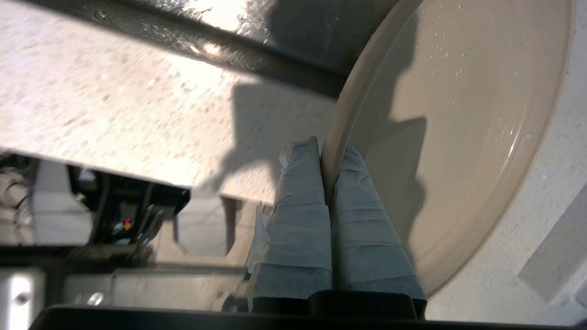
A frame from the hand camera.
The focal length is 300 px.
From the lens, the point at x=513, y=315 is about 0.351 metres away.
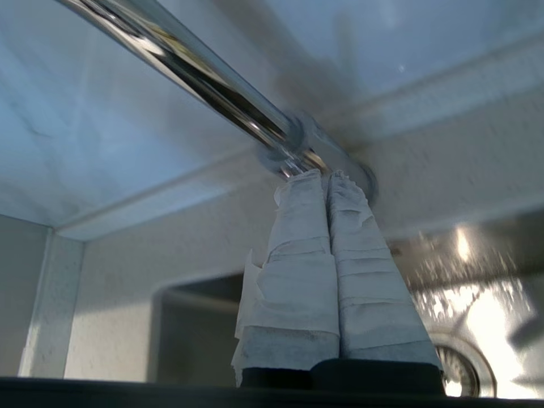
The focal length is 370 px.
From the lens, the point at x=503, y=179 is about 0.263 metres away.
